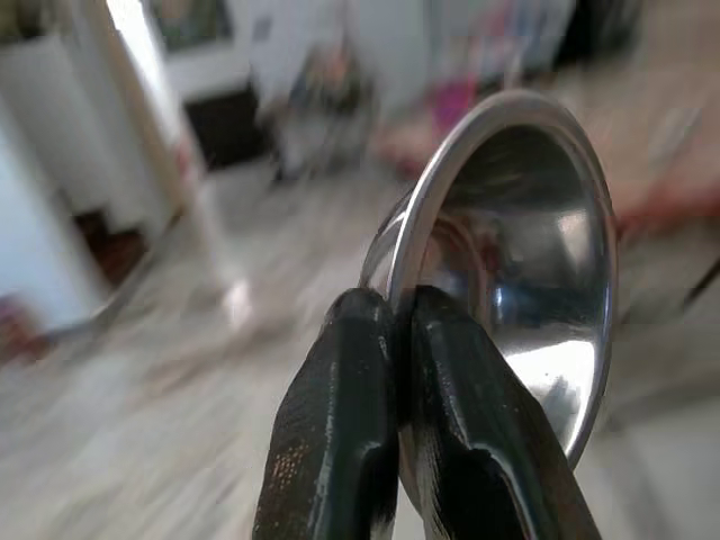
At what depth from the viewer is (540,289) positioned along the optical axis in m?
0.163

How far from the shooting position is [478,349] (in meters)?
0.070

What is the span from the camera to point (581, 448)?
145 millimetres

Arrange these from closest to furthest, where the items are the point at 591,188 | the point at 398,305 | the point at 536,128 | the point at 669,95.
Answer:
the point at 398,305 → the point at 536,128 → the point at 591,188 → the point at 669,95

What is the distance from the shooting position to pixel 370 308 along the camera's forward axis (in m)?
0.078

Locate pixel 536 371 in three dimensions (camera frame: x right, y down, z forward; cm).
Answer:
(6.0, 3.6, 16.0)

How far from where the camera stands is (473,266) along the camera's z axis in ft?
0.527

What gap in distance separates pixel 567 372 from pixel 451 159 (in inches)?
4.00

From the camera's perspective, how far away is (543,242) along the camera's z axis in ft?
0.524

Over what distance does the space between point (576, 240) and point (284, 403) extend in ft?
0.417

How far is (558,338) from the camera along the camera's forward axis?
0.161 meters

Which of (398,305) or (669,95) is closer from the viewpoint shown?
(398,305)

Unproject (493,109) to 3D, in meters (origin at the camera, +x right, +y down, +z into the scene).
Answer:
(0.028, -0.035, 0.100)

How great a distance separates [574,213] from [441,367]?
4.31 inches

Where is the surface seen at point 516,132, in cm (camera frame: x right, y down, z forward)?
(4.0, -3.6, 11.9)

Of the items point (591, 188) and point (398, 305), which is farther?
point (591, 188)

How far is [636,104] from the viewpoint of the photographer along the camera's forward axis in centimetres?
77.3

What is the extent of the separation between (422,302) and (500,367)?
22 mm

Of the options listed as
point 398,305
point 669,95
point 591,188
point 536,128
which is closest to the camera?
point 398,305

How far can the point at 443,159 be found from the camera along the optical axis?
9.1cm

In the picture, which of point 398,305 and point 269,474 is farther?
point 398,305
